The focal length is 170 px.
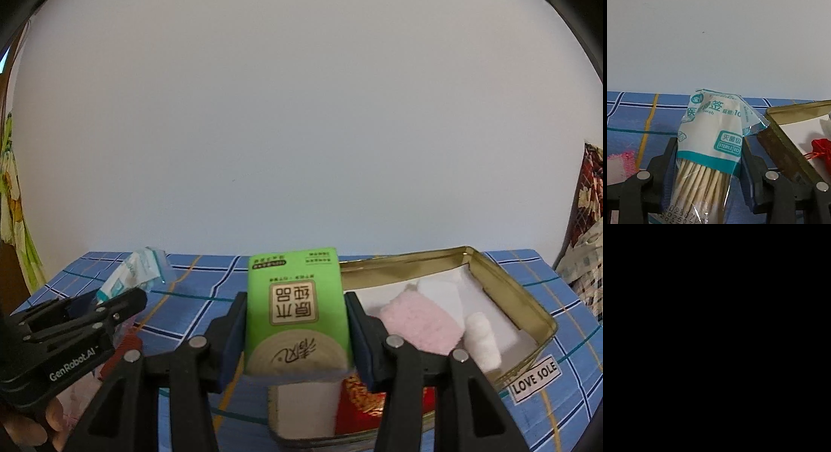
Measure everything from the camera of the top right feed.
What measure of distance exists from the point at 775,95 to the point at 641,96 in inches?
11.98

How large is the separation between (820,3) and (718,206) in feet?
1.326

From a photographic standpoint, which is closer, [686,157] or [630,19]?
[686,157]

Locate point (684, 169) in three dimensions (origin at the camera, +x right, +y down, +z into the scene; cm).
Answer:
(-1.9, 3.3, 9.6)

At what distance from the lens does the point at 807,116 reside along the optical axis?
323 mm

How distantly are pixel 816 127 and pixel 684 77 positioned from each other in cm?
29.5

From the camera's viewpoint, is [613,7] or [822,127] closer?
[613,7]

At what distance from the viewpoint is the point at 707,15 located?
283 mm

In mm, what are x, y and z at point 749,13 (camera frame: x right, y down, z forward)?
(61, -183, 290)

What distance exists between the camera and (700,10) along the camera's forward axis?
277 millimetres

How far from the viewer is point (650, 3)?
0.832ft

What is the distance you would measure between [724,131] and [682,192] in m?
0.045

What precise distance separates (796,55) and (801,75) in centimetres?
5.3

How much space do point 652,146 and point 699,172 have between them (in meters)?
0.177

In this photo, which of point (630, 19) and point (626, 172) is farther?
point (630, 19)

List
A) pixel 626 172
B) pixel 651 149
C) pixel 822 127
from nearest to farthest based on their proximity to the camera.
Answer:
pixel 626 172 → pixel 651 149 → pixel 822 127

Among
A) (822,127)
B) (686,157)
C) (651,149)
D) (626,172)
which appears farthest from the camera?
(822,127)

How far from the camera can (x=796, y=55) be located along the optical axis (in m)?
0.340

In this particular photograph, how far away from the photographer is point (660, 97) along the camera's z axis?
355 millimetres

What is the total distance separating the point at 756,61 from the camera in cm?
35.1

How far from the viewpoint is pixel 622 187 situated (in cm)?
6.7

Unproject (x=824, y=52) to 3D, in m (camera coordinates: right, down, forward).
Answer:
(0.253, -0.132, 0.343)

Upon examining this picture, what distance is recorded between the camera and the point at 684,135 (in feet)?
0.357
